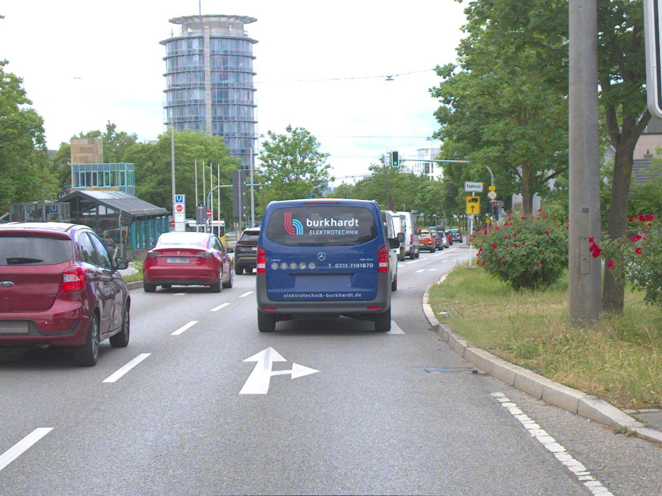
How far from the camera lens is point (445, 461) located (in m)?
8.96

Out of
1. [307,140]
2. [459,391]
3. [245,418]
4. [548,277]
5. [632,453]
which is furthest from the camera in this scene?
[307,140]

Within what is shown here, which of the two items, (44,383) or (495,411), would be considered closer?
(495,411)

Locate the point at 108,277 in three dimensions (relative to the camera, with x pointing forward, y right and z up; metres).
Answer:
(14.87, -2.34, -0.31)

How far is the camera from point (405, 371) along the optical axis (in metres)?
14.7

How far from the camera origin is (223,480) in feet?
27.7

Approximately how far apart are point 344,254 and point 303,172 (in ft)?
199

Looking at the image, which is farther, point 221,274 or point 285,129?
point 285,129

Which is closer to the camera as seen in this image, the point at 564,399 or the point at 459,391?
the point at 564,399

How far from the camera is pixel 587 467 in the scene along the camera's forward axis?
8.79 m

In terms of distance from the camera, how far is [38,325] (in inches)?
546

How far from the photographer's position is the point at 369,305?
18.9m

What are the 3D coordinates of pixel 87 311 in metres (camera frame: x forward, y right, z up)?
(14.20, -2.44, -0.63)

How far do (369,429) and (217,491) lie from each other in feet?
8.59

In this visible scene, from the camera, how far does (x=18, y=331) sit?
14.0 meters

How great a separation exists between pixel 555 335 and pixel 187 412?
6360 mm

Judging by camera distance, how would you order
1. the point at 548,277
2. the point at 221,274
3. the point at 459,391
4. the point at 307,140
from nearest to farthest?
1. the point at 459,391
2. the point at 548,277
3. the point at 221,274
4. the point at 307,140

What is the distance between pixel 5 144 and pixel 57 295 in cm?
6705

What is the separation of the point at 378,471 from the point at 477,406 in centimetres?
310

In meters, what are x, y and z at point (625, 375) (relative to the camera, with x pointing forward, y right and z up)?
(11.49, 2.39, -1.03)

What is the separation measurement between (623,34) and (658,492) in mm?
10333

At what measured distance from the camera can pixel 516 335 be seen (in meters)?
16.8

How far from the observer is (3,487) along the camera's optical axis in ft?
26.7
